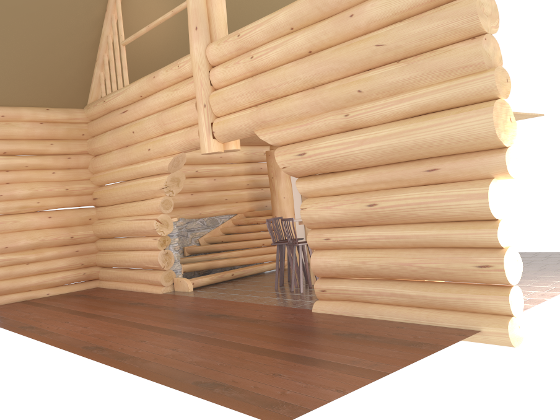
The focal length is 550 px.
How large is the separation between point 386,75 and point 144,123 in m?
6.17

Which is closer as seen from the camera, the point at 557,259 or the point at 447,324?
the point at 447,324

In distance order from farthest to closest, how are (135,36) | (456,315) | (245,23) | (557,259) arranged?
(245,23) → (135,36) → (557,259) → (456,315)

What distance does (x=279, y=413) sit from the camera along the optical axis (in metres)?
4.23

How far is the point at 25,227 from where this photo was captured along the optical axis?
12600 mm

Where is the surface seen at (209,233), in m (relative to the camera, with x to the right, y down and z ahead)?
(-1.74, 0.58, 13.67)

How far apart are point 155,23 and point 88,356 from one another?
7.01 metres

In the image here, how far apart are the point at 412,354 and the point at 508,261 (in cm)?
147

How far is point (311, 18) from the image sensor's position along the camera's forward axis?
25.2 ft

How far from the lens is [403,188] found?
6.76 m

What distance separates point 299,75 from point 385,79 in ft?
5.10

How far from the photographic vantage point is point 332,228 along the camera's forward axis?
25.4 ft

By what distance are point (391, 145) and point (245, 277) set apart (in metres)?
6.60

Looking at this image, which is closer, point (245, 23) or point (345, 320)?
point (345, 320)

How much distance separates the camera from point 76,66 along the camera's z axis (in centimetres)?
1281

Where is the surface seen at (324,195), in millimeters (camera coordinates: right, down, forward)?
(634, -208, 7839)

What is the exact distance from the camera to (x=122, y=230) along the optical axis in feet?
40.2

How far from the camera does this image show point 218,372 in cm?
546

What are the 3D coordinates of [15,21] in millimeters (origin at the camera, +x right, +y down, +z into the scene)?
(-5486, -3919, 11442)

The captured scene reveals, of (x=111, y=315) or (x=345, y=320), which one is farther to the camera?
(x=111, y=315)

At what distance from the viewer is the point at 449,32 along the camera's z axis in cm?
604

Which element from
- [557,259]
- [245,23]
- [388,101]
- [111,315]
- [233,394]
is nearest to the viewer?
[233,394]

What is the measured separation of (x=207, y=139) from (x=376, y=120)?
3622mm
